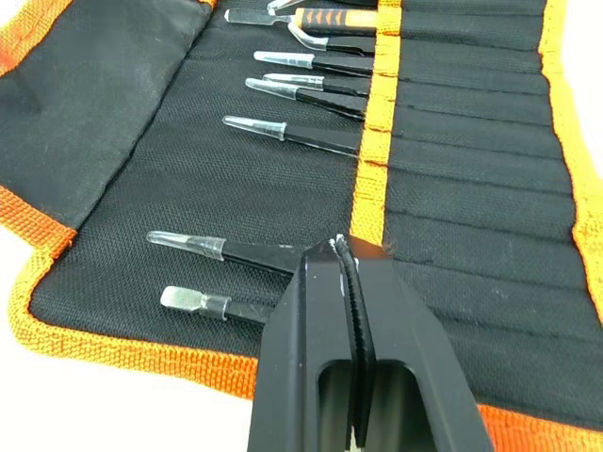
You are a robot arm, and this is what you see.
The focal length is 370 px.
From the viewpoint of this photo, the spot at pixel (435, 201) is 11.6 centimeters away.
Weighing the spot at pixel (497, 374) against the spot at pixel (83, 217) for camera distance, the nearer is the spot at pixel (497, 374).
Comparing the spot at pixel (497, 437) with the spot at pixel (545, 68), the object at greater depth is the spot at pixel (545, 68).
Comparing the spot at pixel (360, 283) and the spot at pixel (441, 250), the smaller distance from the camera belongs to the spot at pixel (360, 283).
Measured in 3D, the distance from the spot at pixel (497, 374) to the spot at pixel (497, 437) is 1.4 centimeters.
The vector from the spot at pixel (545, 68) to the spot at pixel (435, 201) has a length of 8.5 centimeters.
